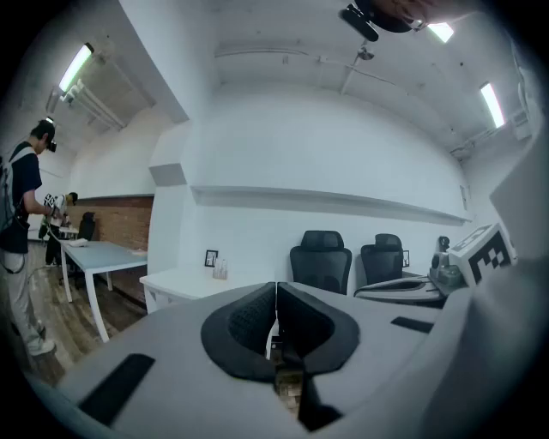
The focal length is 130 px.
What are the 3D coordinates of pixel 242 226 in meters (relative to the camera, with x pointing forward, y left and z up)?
(1.153, 0.298, -0.074)

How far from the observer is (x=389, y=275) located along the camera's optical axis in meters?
0.911

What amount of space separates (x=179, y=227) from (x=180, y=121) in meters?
1.043

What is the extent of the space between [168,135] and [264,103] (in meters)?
1.078

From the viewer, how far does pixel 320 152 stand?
1114 mm

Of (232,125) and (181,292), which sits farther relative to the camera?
(232,125)

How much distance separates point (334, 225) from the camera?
46.58 inches

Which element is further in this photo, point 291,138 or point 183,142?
point 291,138

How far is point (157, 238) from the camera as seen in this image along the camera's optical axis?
3.016 feet

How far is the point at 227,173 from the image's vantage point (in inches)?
41.37

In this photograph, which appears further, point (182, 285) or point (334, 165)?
point (334, 165)

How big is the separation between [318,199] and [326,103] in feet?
4.200

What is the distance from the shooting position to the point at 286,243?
114.3 centimetres

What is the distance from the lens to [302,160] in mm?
1090

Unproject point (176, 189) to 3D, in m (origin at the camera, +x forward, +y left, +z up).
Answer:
(0.994, 0.896, 0.269)

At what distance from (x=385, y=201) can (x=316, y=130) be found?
1022 millimetres

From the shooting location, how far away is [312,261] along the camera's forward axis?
3.337 ft

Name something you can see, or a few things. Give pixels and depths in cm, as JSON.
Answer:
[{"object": "white desk", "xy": [185, 279], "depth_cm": 68.3}, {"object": "little framed sign", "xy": [211, 258], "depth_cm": 107.3}]
